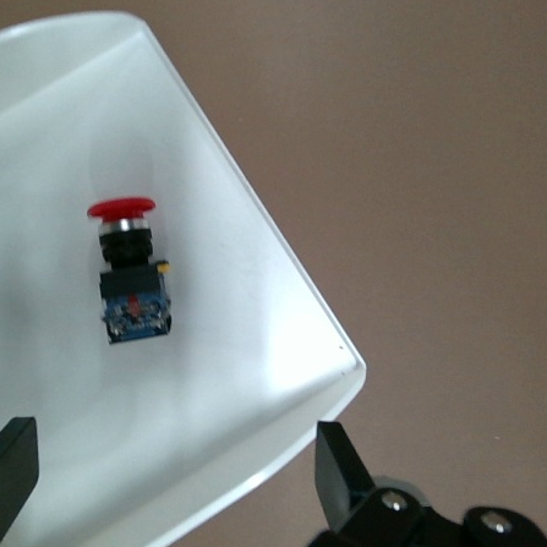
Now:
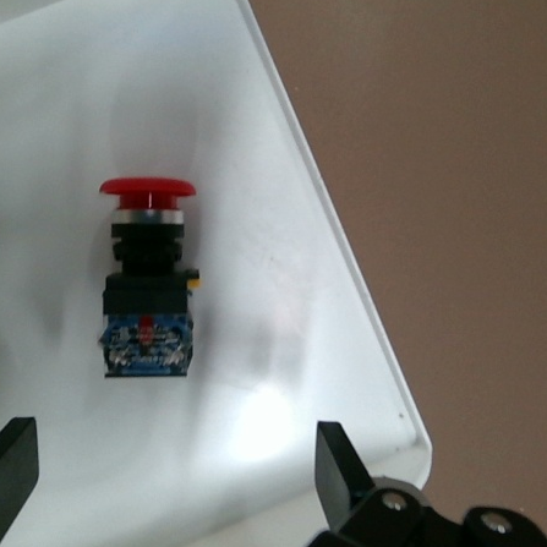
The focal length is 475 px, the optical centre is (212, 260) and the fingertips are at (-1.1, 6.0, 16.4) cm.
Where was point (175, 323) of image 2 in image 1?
[153, 298]
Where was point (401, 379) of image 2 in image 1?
[335, 321]
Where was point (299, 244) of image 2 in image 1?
[241, 233]
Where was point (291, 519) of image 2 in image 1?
[264, 444]
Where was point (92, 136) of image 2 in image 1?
[78, 181]
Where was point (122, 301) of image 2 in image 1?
[114, 287]
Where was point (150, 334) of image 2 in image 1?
[137, 308]
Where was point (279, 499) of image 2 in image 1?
[257, 428]
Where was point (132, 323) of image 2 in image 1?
[123, 302]
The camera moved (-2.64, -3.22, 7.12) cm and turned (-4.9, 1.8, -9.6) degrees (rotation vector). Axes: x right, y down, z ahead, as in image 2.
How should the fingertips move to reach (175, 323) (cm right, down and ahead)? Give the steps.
Match in image 1: (153, 298)
Lens distortion: small
Corrected for the turn = (153, 298) rotated by (4.9, -1.8, 9.6) degrees = (136, 246)
Shift in y = 246 - 323 = -77 px
Pixels from centre = 246 - 260 = -14 px
Depth = (focal length × move down - pixels from centre × move ahead) / shift = (475 × (-3.22) - (-14) × 7.12) / (-77) = (-1529.5 - (-99.68)) / (-77) = -1429.82 / (-77) = 18.6 cm
Right of the camera = (x - centre x) × depth / focal length = (175 - 212) × 18.6 / 475 = -1.4 cm
Down from the camera = (y - centre y) × depth / focal length = (323 - 260) × 18.6 / 475 = 2.5 cm
From the fingertips = (right, down, depth) - fingertips = (-1.4, 2.5, 18.6) - (-1.1, 6.0, 16.4) = (-0.3, -3.5, 2.2) cm
Between the fingers? no
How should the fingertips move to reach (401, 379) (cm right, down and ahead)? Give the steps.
Match in image 1: (335, 321)
Lens distortion: small
Corrected for the turn = (335, 321) rotated by (4.9, -1.8, 9.6) degrees = (310, 298)
Shift in x = 310 - 401 = -91 px
Pixels from centre = 310 - 212 = 98 px
Depth = (focal length × move right - pixels from centre × move ahead) / shift = (475 × (-2.64) - 98 × 7.12) / (-91) = (-1254 - 697.76) / (-91) = -1951.76 / (-91) = 21.4 cm
Right of the camera = (x - centre x) × depth / focal length = (401 - 212) × 21.4 / 475 = 8.5 cm
Down from the camera = (y - centre y) × depth / focal length = (379 - 260) × 21.4 / 475 = 5.4 cm
From the fingertips = (right, down, depth) - fingertips = (8.5, 5.4, 21.4) - (-1.1, 6.0, 16.4) = (9.6, -0.6, 5.0) cm
Between the fingers? no
